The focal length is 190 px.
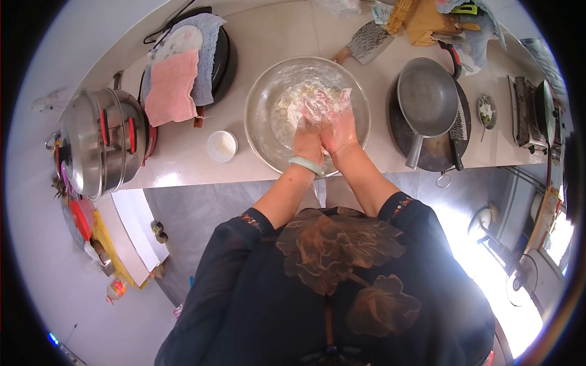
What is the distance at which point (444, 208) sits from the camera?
1096 mm

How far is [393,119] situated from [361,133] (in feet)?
0.360

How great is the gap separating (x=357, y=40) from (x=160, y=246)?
210.4cm

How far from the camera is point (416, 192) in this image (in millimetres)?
1097

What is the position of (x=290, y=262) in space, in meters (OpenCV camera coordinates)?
(-0.001, 0.101, 0.211)

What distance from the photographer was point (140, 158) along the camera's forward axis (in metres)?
0.443

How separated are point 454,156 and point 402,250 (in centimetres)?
44.6

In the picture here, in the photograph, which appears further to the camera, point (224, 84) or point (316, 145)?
point (224, 84)

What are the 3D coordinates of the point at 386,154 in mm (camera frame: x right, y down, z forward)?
(298, -75, 532)

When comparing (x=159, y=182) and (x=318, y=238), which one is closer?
(x=318, y=238)

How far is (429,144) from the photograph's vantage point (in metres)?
0.430

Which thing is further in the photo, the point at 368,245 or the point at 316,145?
the point at 316,145

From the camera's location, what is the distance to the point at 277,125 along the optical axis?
1.711 feet

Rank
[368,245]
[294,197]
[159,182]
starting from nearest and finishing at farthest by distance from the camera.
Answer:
1. [368,245]
2. [294,197]
3. [159,182]

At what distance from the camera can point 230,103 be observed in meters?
0.512

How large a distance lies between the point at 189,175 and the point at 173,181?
0.093m

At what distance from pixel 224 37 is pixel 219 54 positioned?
5.2 cm

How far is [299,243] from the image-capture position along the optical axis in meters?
0.234

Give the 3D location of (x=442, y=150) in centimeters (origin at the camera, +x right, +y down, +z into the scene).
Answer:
(45.7, -8.6, 42.7)

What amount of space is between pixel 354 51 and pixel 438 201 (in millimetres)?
1248

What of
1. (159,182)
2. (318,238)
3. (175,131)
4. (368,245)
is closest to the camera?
(368,245)

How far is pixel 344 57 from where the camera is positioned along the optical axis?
1.375ft

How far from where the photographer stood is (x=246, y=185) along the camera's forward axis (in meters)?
1.413
